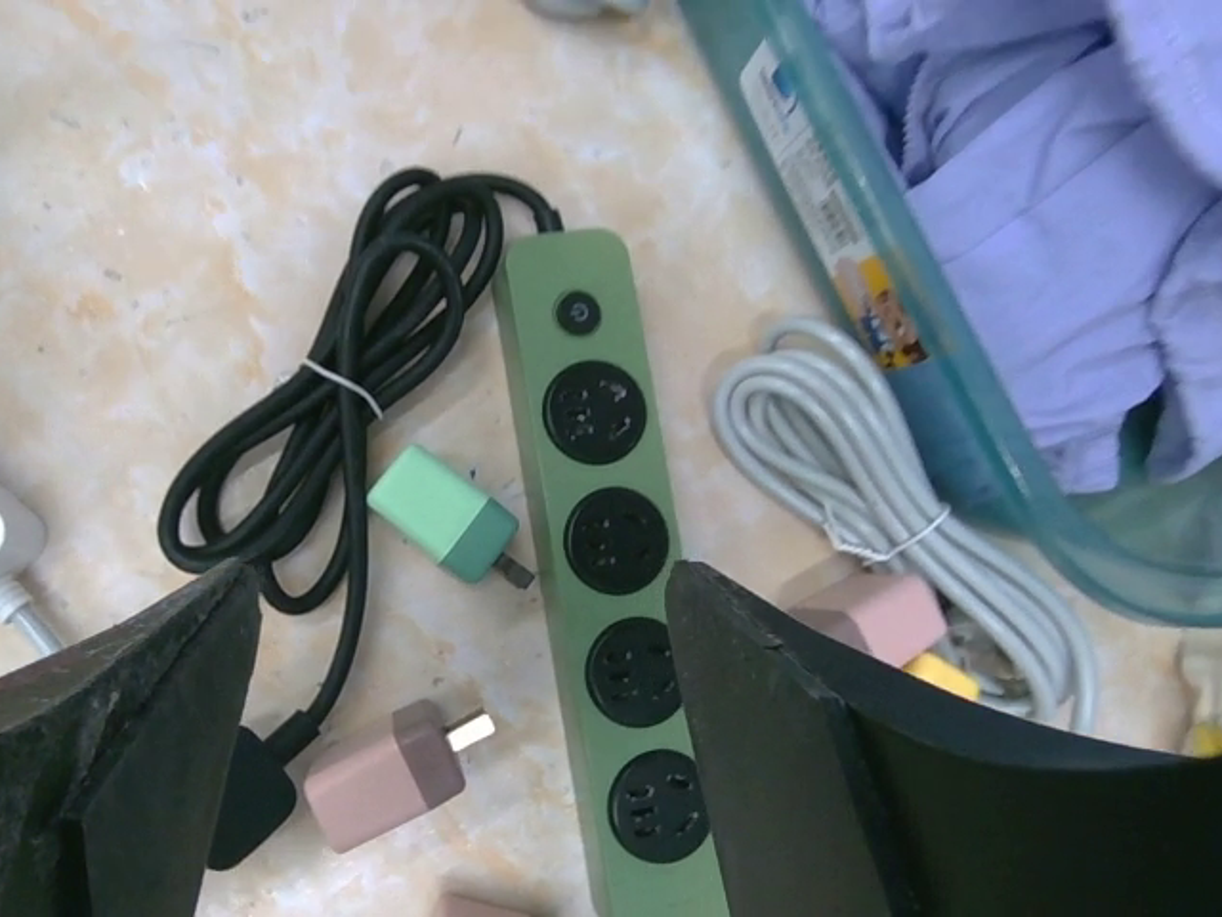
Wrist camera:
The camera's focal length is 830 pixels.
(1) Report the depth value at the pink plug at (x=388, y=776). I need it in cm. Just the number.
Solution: 25.2
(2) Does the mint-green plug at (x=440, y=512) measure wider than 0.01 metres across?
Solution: Yes.
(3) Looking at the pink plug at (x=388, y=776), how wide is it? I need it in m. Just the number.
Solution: 0.032
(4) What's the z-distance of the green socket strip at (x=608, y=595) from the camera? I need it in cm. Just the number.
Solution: 28.2
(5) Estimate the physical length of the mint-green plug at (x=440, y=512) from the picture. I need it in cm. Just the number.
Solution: 6.0
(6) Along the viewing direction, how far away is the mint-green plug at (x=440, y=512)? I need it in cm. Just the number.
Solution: 26.5
